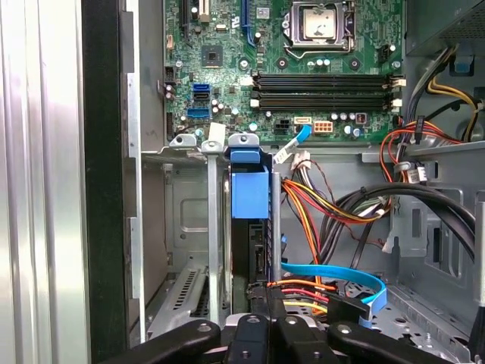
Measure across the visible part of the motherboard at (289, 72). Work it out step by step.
Actual span ≈ 24.8 cm
Opposite edges: (164, 72), (402, 72)
Span in pixels = 402 - 164 = 238 px
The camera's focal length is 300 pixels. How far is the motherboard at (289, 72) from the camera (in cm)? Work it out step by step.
Distance from the camera = focal length × actual span / span in pixels = 300 × 24.8 / 238 = 31.3 cm
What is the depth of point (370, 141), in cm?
31.6
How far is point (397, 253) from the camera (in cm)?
33.2
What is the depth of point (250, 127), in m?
0.305
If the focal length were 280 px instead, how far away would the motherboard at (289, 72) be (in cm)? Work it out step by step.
Distance from the camera = focal length × actual span / span in pixels = 280 × 24.8 / 238 = 29.2 cm
